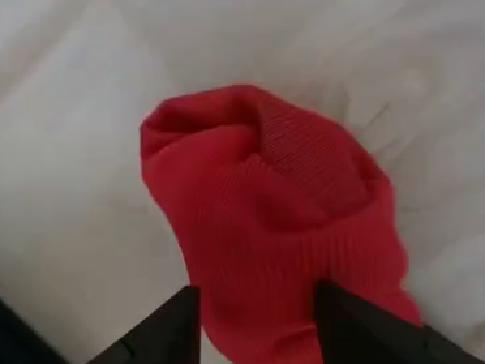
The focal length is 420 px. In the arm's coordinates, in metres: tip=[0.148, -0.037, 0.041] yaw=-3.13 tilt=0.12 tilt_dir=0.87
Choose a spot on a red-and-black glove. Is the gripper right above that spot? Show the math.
Red-and-black glove: at (277, 234)
Going straight down, the gripper lands at: (253, 298)
Gap right in the image ≈ 0.004 m
Gap up in the image ≈ 0.017 m
Image right, in the arm's axes = (cos(yaw), sin(yaw)) = (cos(-3.13), sin(-3.13)) = (-1.000, -0.012)
Image up, in the arm's axes = (-sin(yaw), cos(yaw)) = (0.012, -1.000)
Move = gap right · image right + gap up · image up = 0.004 · (-1.000, -0.012) + 0.017 · (0.012, -1.000) = (-0.004, -0.017) m
New position = tip + move = (0.148, -0.037) + (-0.004, -0.017) = (0.144, -0.054) m
Distance to move = √((-0.004)² + (-0.017)²) = 0.017 m
Lined up (within 0.02 m)? 0.017 < 0.02, so yes
